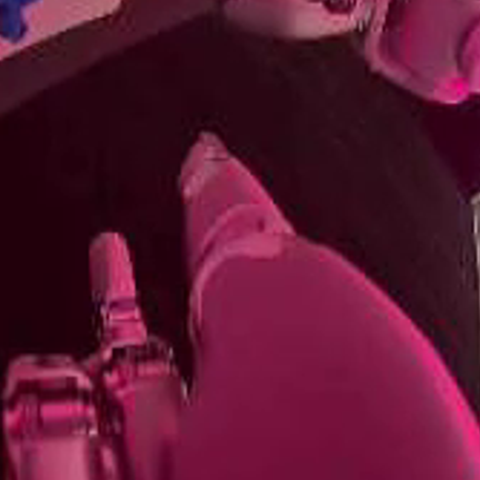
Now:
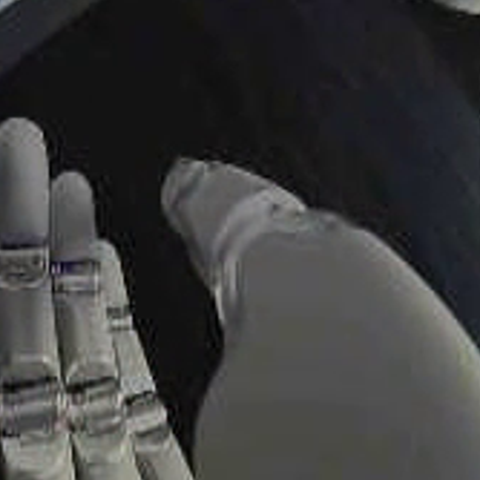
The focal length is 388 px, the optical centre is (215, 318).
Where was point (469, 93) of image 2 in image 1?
[460, 181]
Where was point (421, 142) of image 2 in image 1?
[410, 223]
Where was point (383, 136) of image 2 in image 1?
[373, 215]
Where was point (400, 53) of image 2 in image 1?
[395, 136]
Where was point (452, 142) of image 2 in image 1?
[441, 225]
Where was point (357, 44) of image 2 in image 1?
[353, 125]
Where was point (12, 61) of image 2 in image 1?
[25, 98]
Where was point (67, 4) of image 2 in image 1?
[79, 54]
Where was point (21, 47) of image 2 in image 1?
[34, 87]
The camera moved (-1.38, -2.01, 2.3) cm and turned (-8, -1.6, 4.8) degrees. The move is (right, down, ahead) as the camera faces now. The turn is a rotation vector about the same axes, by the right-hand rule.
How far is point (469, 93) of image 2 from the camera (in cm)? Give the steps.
In image 1: (460, 181)
Lens distortion: too large to triangulate
Estimated depth ≈ 213.0 cm
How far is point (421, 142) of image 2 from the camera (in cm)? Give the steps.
In image 1: (410, 223)
Lens distortion: too large to triangulate
Estimated depth ≈ 143.3 cm
